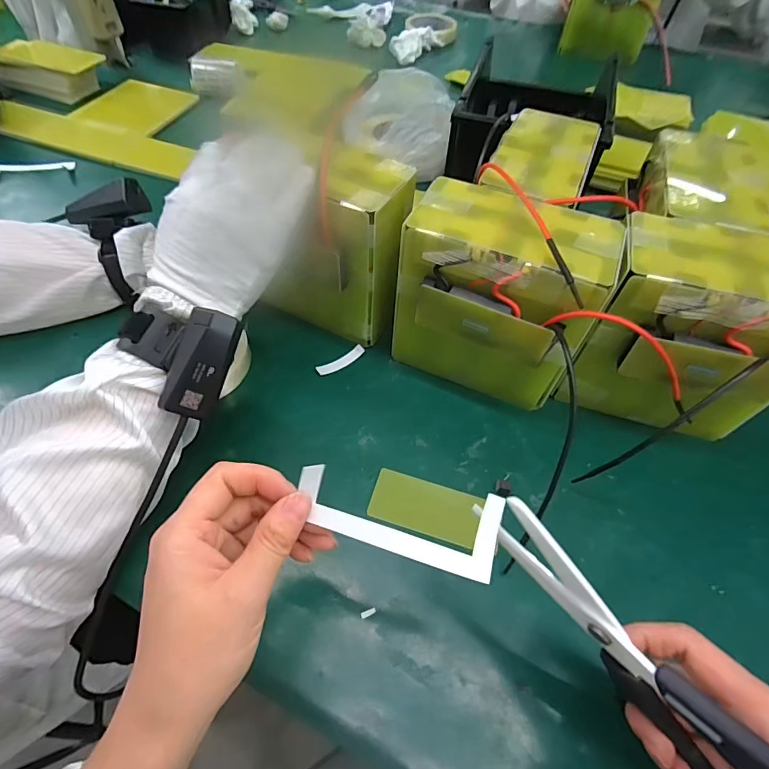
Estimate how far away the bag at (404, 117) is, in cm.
57.4
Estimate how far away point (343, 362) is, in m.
0.400
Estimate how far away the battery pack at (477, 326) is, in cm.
34.6
